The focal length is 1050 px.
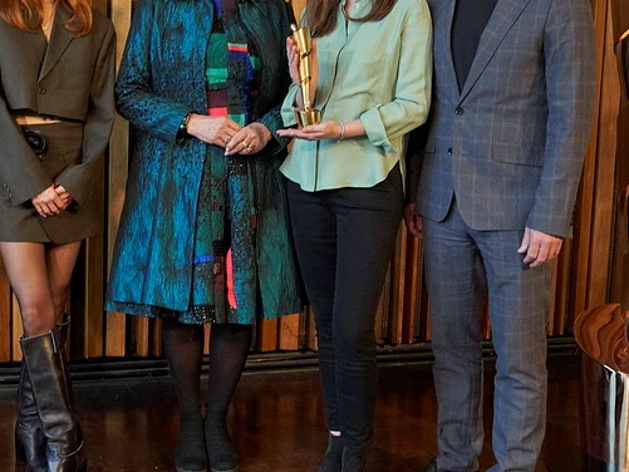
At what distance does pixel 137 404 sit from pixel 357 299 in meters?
1.51

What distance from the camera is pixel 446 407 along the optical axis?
11.3 feet

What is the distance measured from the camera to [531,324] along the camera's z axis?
319 centimetres

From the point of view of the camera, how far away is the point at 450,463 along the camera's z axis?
351 cm

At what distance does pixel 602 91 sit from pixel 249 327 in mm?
2431

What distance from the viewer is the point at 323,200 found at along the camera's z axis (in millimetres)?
3224

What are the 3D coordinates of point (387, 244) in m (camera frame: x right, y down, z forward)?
(0.22, 0.02, 3.21)

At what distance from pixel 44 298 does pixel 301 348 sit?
1.78 meters

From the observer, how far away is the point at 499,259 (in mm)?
3153

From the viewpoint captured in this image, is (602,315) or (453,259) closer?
(453,259)

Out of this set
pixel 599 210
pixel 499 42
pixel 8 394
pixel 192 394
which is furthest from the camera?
pixel 599 210

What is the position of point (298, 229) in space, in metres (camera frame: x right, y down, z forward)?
(-0.05, -0.02, 3.30)

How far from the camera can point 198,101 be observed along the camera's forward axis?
11.1ft

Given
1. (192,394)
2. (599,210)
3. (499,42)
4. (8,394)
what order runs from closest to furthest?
(499,42) → (192,394) → (8,394) → (599,210)

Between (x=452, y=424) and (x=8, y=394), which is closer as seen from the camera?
(x=452, y=424)

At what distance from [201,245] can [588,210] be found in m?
2.49

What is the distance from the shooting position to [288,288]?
349 cm

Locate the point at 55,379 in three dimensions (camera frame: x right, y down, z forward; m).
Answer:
(-0.82, 0.45, 3.34)

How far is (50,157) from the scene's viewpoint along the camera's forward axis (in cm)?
331

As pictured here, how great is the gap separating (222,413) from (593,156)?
2456mm

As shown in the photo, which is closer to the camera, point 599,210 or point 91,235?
point 91,235

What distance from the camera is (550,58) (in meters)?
3.01

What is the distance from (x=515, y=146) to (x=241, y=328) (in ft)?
3.67
